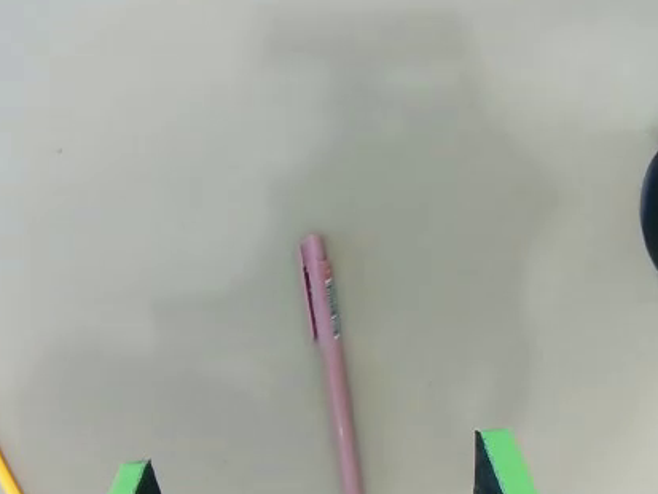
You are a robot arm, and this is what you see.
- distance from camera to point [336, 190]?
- 236 mm
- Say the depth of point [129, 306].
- 246 mm
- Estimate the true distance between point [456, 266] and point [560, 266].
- 47 mm
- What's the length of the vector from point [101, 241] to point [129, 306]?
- 32 mm
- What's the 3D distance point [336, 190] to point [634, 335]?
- 156 mm
